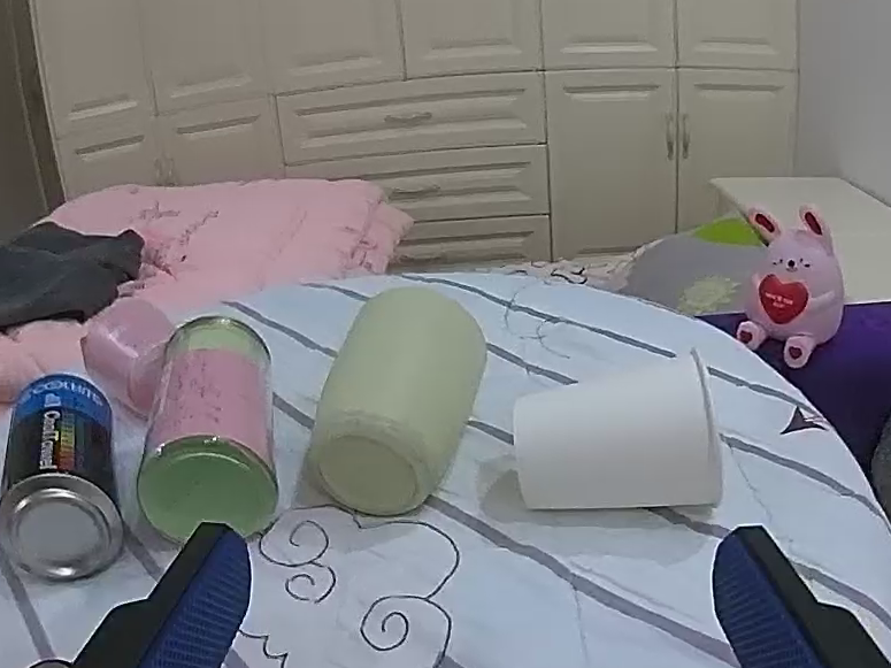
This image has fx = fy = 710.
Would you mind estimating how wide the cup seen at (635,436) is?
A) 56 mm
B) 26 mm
A)

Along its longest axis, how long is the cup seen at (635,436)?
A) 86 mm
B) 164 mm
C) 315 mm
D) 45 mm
A)

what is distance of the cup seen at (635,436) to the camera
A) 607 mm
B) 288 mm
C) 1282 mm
B)

